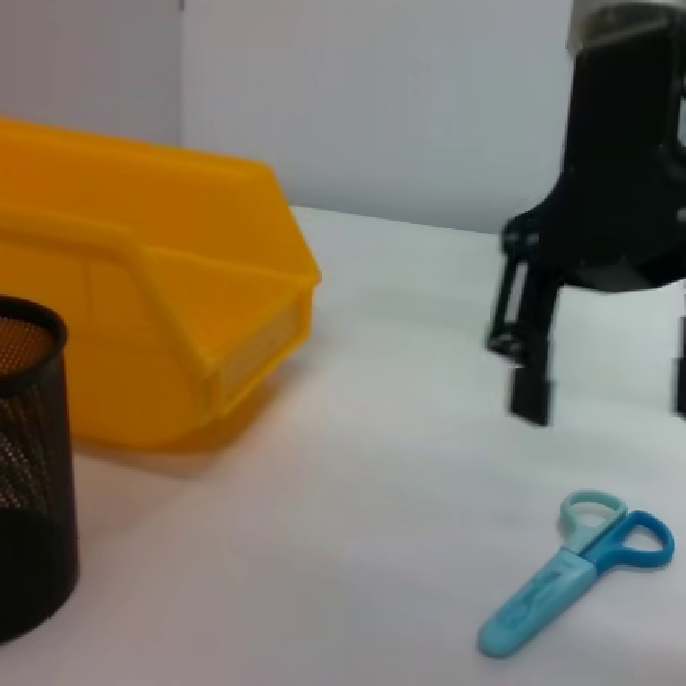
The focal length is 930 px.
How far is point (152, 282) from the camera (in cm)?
40.2
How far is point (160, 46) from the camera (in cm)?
81.3
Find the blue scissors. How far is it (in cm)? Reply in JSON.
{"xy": [596, 548], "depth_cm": 40.5}
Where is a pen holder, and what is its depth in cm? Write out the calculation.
Position in the image: (14, 521)
Edge pixels: (14, 299), (14, 636)
Size in pixels = 636 - 299 = 337 px
True size ≈ 12.2 cm
Depth = focal length * true size / size in pixels = 930 * 12.2 / 337 = 33.7 cm
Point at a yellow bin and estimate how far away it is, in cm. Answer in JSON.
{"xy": [170, 256], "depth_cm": 54.2}
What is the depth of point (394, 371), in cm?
56.5
